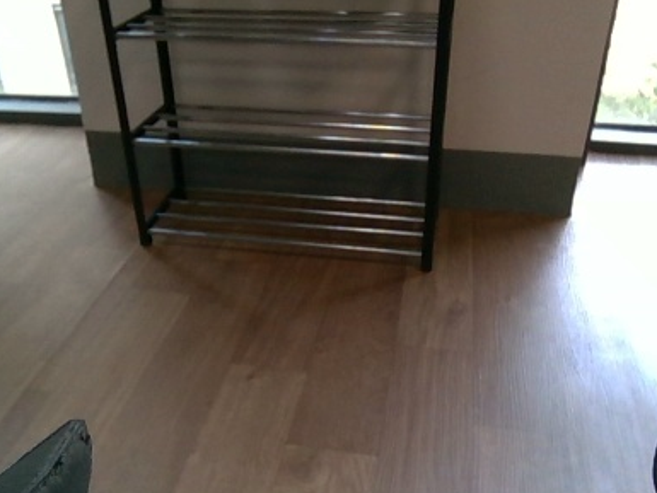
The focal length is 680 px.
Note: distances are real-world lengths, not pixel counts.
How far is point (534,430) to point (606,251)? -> Approximately 0.496 metres.
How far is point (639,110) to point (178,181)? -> Approximately 1.039 metres.
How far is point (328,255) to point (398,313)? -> Approximately 0.202 metres.
